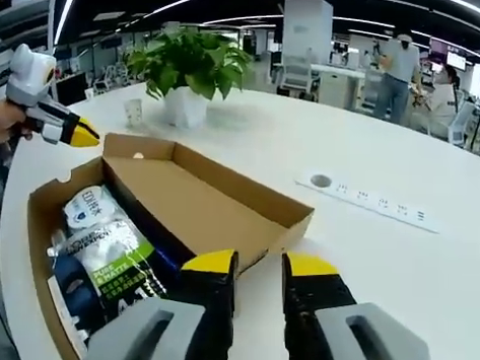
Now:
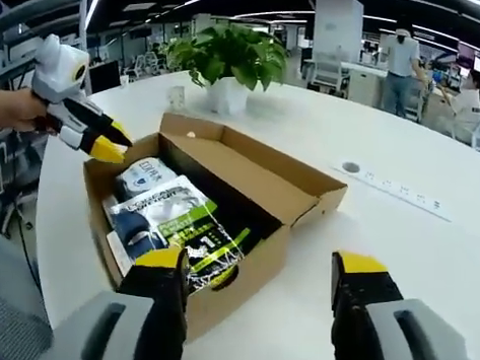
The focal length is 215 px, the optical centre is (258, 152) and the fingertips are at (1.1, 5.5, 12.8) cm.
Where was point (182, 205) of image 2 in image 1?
[117, 247]
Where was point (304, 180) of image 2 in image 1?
[263, 202]
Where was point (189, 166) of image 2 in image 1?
[129, 198]
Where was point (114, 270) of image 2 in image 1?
[54, 321]
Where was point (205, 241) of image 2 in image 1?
[139, 294]
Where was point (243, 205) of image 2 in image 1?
[178, 250]
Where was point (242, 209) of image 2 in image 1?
[178, 254]
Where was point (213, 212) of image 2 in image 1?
[148, 257]
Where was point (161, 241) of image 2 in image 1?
[95, 291]
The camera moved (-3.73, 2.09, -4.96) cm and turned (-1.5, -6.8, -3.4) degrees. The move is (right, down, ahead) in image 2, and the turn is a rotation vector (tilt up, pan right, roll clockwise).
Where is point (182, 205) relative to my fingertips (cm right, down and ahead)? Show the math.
In image 1: (117, 247)
Lens distortion: too large to triangulate
Depth by eye ≈ 23.5 cm
Right of the camera ≈ -9.0 cm
Down from the camera ≈ 6.2 cm
From the fingertips = (right, down, depth) − fingertips = (-9.0, 6.2, 23.5) − (1.1, 5.5, 12.8) = (-10.1, 0.7, 10.7) cm
If I closed now, would that point be between the fingertips? no
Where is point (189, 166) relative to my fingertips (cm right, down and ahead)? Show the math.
In image 1: (129, 198)
Lens distortion: too large to triangulate
Depth by eye ≈ 29.3 cm
Right of the camera ≈ -9.9 cm
Down from the camera ≈ 2.0 cm
From the fingertips = (right, down, depth) − fingertips = (-9.9, 2.0, 29.3) − (1.1, 5.5, 12.8) = (-11.0, -3.5, 16.5) cm
If I closed now, would that point be between the fingertips? no
